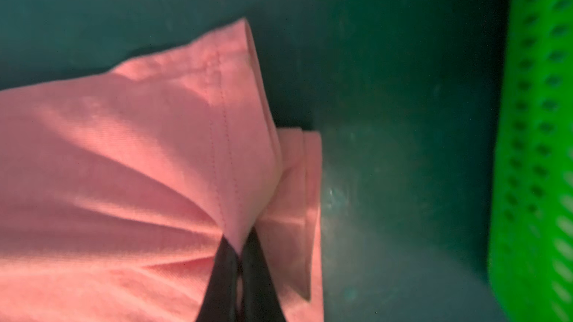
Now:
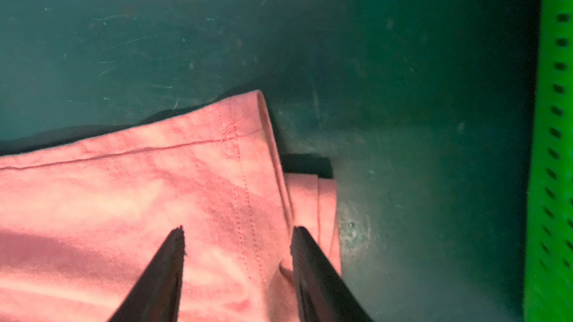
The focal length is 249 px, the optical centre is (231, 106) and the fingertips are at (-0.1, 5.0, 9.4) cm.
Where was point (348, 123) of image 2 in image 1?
[331, 87]
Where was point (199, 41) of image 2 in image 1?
[179, 0]
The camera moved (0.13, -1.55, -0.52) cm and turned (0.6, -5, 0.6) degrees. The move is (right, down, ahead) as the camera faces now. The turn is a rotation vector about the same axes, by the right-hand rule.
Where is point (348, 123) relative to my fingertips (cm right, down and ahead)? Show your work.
Match in image 1: (331, 87)
Lens distortion: small
Without the rotation = (331, 87) rotated by (-0.6, 5, -0.6) degrees = (357, 88)
Shift in y = 88 − 123 = -35 px
Pixels from centre = 88 − 106 = -18 px
Depth = (focal length × move down − pixels from centre × move ahead) / shift = (249 × (-1.55) − (-18) × (-0.52)) / (-35) = (-385.95 − 9.36) / (-35) = -395.31 / (-35) = 11.3 cm
Right of the camera = (x − centre x) × depth / focal length = (348 − 231) × 11.3 / 249 = 5.3 cm
Down from the camera = (y − centre y) × depth / focal length = (123 − 106) × 11.3 / 249 = 0.8 cm
From the fingertips = (right, down, depth) − fingertips = (5.3, 0.8, 11.3) − (-0.1, 5.0, 9.4) = (5.4, -4.2, 1.9) cm
Would the fingertips close on that exact spot? no
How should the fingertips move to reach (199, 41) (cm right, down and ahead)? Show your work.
Match in image 1: (179, 0)
Lens distortion: small
Without the rotation = (179, 0) rotated by (-0.6, 5, -0.6) degrees = (200, 5)
Shift in y = 5 − 41 = -36 px
Pixels from centre = 5 − 106 = -101 px
Depth = (focal length × move down − pixels from centre × move ahead) / shift = (249 × (-1.55) − (-101) × (-0.52)) / (-36) = (-385.95 − 52.52) / (-36) = -438.47 / (-36) = 12.2 cm
Right of the camera ≈ -1.6 cm
Down from the camera ≈ -3.0 cm
From the fingertips = (right, down, depth) − fingertips = (-1.6, -3.0, 12.2) − (-0.1, 5.0, 9.4) = (-1.5, -8.0, 2.8) cm
Would the fingertips close on that exact spot? no
